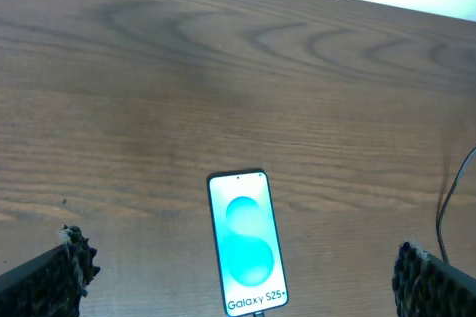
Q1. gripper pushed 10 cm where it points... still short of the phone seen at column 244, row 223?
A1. yes

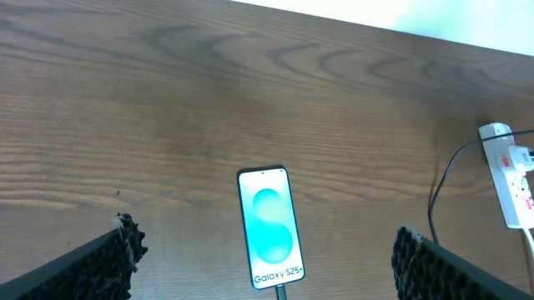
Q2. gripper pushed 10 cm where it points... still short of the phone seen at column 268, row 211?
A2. yes

